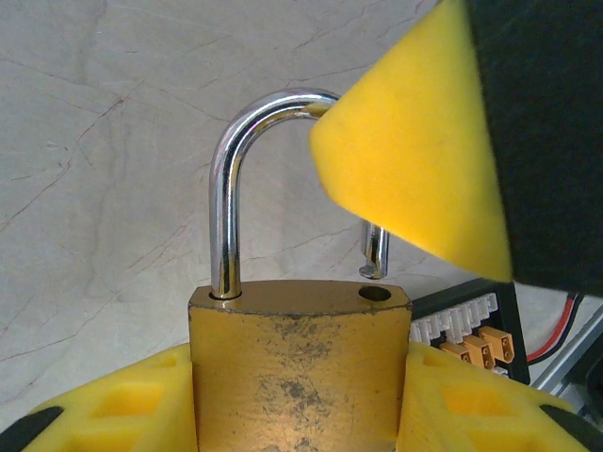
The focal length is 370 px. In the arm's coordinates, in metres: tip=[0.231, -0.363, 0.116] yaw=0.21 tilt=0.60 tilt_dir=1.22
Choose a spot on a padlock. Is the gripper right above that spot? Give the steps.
Padlock: at (298, 360)
Going straight down, the gripper lands at: (299, 367)
Gap right in the picture ~ -0.006 m
Gap up in the picture ~ 0.007 m
Picture right, in the arm's axes = (cos(yaw), sin(yaw)) = (cos(0.21), sin(0.21)) = (0.978, 0.208)
Picture up, in the arm's axes = (-sin(yaw), cos(yaw)) = (-0.208, 0.978)
Move = gap right * picture right + gap up * picture up = -0.006 * (0.978, 0.208) + 0.007 * (-0.208, 0.978) = (-0.007, 0.006) m
Goal = tip + move = (0.231, -0.363) + (-0.007, 0.006) = (0.224, -0.357) m
Length of the move = sqrt((-0.007)**2 + 0.006**2) = 0.009 m
Lined up (within 0.02 m)? 0.009 < 0.02, so yes
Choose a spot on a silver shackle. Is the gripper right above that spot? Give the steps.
Silver shackle: at (296, 103)
Going straight down, the gripper lands at: (299, 367)
Gap right in the picture ~ -0.003 m
Gap up in the picture ~ 0.064 m
Picture right, in the arm's axes = (cos(yaw), sin(yaw)) = (cos(0.21), sin(0.21)) = (0.978, 0.208)
Picture up, in the arm's axes = (-sin(yaw), cos(yaw)) = (-0.208, 0.978)
Move = gap right * picture right + gap up * picture up = -0.003 * (0.978, 0.208) + 0.064 * (-0.208, 0.978) = (-0.016, 0.062) m
Goal = tip + move = (0.231, -0.363) + (-0.016, 0.062) = (0.215, -0.301) m
Length of the move = sqrt((-0.016)**2 + 0.062**2) = 0.064 m
Lined up (within 0.02 m)? 0.064 >= 0.02, so no
